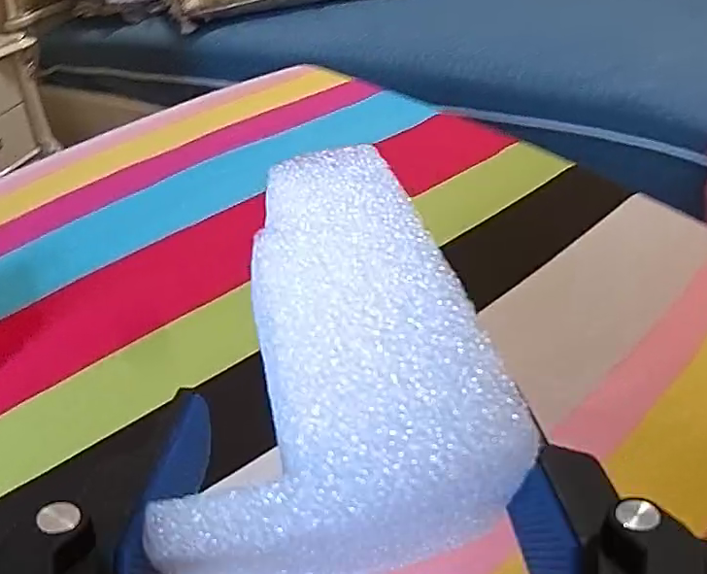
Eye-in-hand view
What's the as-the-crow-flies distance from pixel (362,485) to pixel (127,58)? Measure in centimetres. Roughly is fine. 149
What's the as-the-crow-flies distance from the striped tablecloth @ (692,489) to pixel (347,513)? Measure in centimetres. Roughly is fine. 15
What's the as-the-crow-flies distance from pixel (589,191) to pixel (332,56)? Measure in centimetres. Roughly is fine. 79
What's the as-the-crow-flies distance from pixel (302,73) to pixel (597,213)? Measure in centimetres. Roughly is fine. 31
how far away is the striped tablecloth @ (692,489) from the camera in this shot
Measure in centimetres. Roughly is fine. 17
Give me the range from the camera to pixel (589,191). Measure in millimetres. 318
